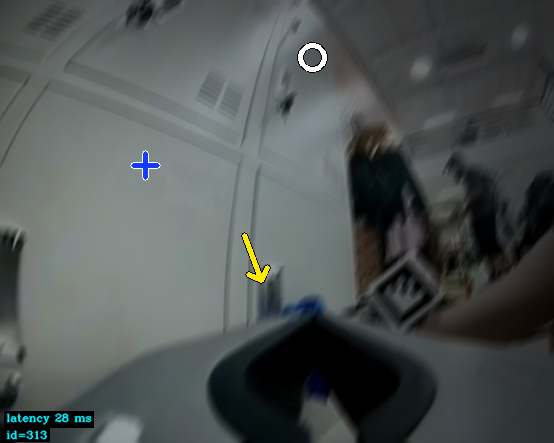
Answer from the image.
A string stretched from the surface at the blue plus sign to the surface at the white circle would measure 673 millimeters.
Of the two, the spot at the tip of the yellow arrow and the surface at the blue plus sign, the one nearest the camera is the surface at the blue plus sign.
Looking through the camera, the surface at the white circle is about 529 millimeters away.
